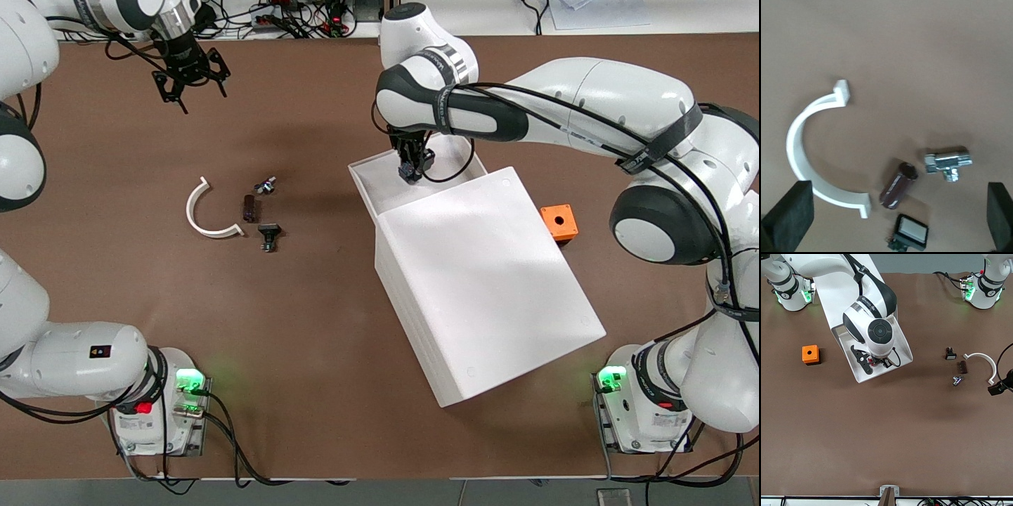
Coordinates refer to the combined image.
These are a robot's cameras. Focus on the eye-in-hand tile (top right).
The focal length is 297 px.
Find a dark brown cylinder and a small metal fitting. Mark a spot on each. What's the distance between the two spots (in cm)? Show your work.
Dark brown cylinder: pixel (898, 184), depth: about 38.4 cm
Small metal fitting: pixel (947, 163), depth: about 37.2 cm
Difference in the image plane: about 7.1 cm
Depth difference = 38.4 - 37.2 = 1.2 cm
Distance = sqrt(difference in the image plane^2 + depth difference^2) = sqrt(7.1^2 + 1.2^2) = 7.2 cm
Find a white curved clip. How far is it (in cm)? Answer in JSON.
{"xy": [797, 154], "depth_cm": 39.4}
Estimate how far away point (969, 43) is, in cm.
33.5
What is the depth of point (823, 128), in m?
0.39
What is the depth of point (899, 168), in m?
0.39
